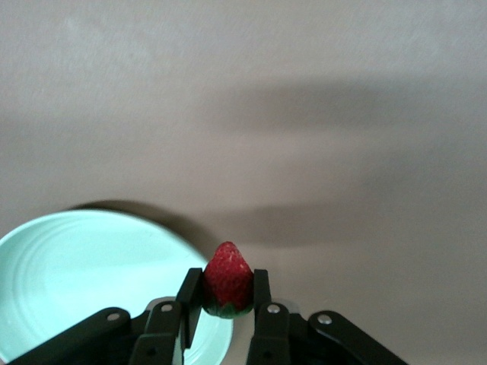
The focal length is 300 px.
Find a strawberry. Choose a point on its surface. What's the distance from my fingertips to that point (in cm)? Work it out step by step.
Where the fingertips would meet: pixel (227, 297), depth ≈ 16.4 cm
Strawberry: pixel (227, 280), depth ≈ 14.3 cm
Ahead = object depth - fingertip depth = 14.3 - 16.4 = -2.1 cm
Right of the fingertips ≈ 0.1 cm
Down from the fingertips ≈ -1.6 cm
Straight-line distance = √(ahead² + right² + down²) = √((-2.1)² + 0.1² + (-1.6)²) = 2.6 cm
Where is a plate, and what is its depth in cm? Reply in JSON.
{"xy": [84, 266], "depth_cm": 24.0}
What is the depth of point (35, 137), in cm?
20.7
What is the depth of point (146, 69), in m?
0.193
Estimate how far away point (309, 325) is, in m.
0.110
